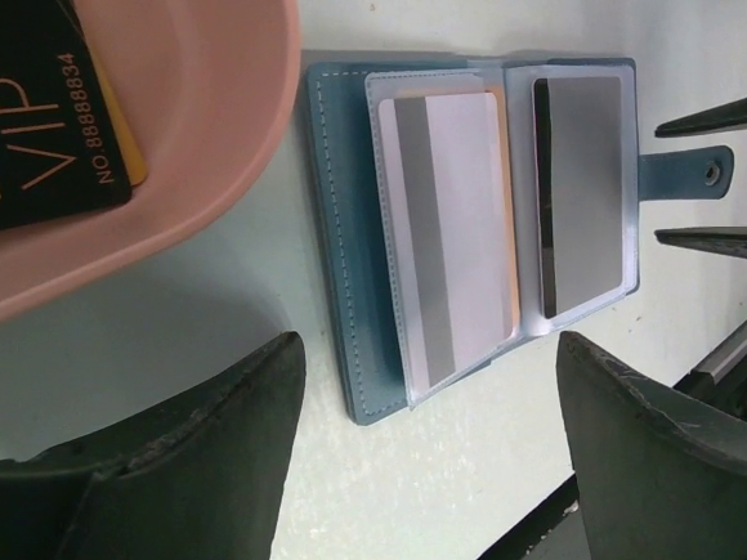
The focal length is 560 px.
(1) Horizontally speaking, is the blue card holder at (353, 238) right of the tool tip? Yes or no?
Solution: no
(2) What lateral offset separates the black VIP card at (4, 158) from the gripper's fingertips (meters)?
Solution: 0.076 left
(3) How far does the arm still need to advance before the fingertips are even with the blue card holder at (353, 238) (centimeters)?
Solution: 2.5
